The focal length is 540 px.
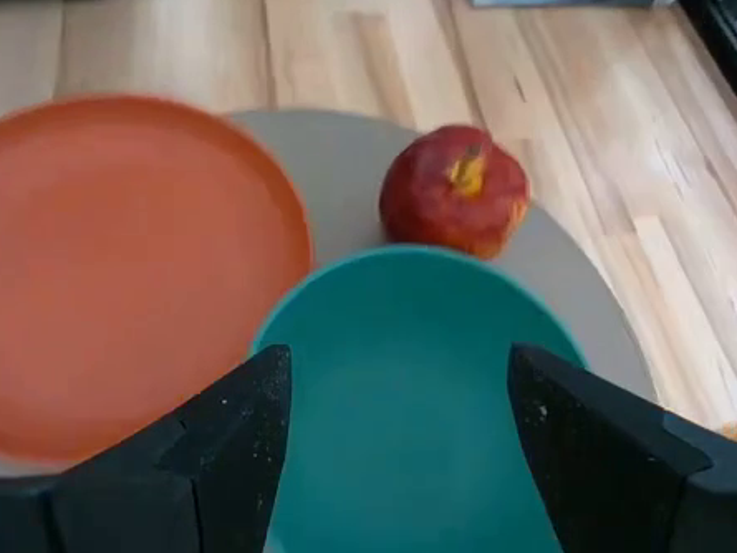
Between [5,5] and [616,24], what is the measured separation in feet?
1.56

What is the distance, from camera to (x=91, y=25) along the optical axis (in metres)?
0.35

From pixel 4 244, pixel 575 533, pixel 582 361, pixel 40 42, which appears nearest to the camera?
pixel 575 533

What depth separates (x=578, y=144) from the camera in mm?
388

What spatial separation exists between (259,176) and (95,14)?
0.18 m

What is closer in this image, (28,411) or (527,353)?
(527,353)

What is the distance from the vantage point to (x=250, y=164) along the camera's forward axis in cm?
30.0

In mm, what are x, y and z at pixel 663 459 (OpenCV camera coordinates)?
(34, 21, 63)

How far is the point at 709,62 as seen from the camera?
0.47 meters

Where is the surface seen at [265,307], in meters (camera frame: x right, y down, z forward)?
(-0.053, 0.016, 0.273)

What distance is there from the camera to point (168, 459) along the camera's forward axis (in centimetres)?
6.1

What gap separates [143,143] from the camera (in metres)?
0.30

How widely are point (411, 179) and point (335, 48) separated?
185mm

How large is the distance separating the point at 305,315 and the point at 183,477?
0.17 meters

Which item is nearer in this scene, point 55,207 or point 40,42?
point 55,207

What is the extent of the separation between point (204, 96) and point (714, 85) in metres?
0.42

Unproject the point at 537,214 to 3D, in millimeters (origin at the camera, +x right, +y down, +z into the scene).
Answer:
(110, -41, 350)

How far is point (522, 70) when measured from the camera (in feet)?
1.36

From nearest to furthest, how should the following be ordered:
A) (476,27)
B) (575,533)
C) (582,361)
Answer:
(575,533), (582,361), (476,27)

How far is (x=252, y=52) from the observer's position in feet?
1.21

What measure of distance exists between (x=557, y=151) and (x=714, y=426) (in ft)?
0.66

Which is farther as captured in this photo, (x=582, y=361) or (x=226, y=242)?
(x=226, y=242)

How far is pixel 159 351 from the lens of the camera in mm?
255
